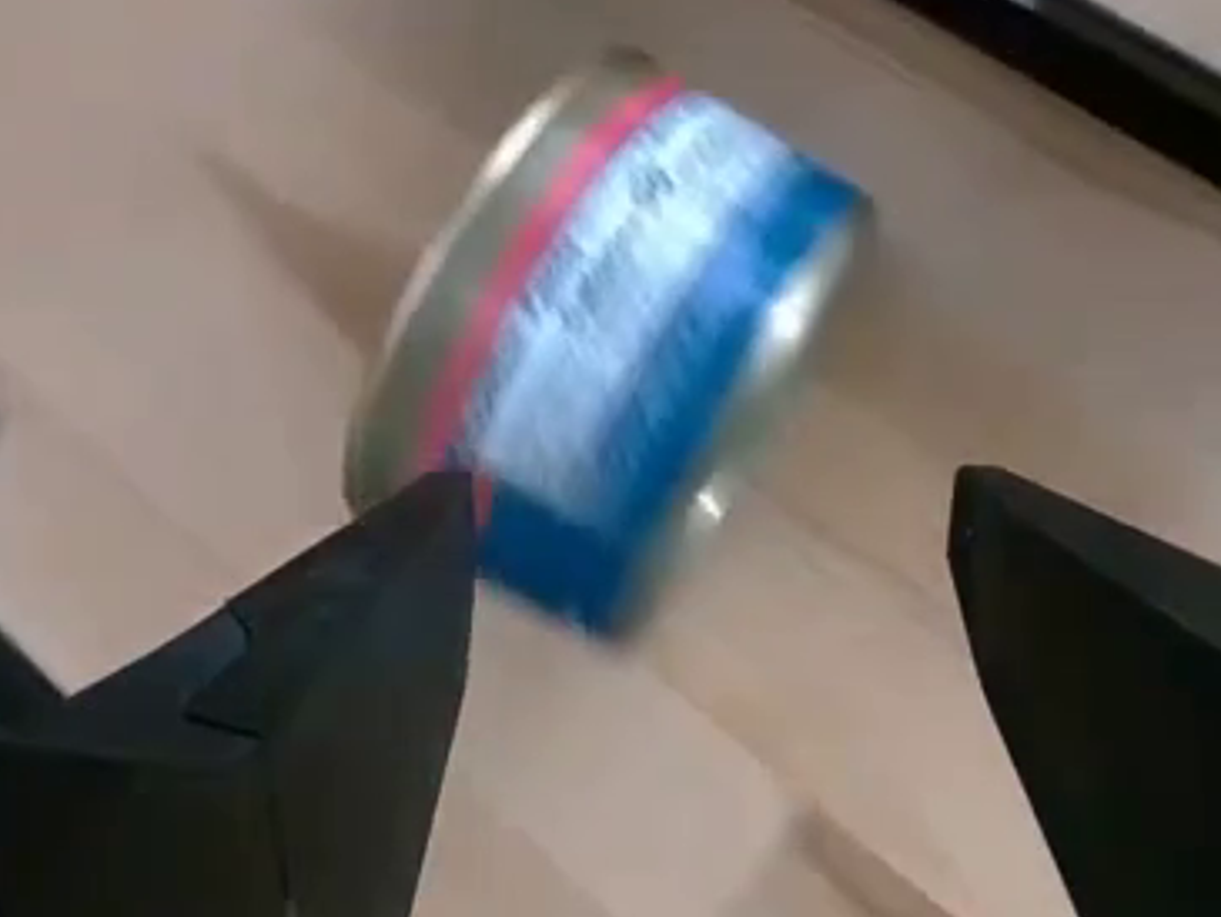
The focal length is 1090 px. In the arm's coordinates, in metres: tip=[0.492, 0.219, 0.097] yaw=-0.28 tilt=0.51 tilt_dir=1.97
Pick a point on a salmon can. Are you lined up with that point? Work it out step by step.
Salmon can: at (607, 343)
Where the gripper would land: (856, 447)
Gap right in the picture ~ -0.020 m
Gap up in the picture ~ 0.018 m
Picture right, in the arm's axes = (cos(yaw), sin(yaw)) = (cos(-0.28), sin(-0.28)) = (0.961, -0.276)
Picture up, in the arm's axes = (-sin(yaw), cos(yaw)) = (0.276, 0.961)
Move = gap right * picture right + gap up * picture up = -0.020 * (0.961, -0.276) + 0.018 * (0.276, 0.961) = (-0.014, 0.023) m
Goal = tip + move = (0.492, 0.219) + (-0.014, 0.023) = (0.478, 0.242) m
Distance to move = sqrt((-0.014)**2 + 0.023**2) = 0.027 m
Lined up (within 0.02 m)? 0.027 >= 0.02, so no
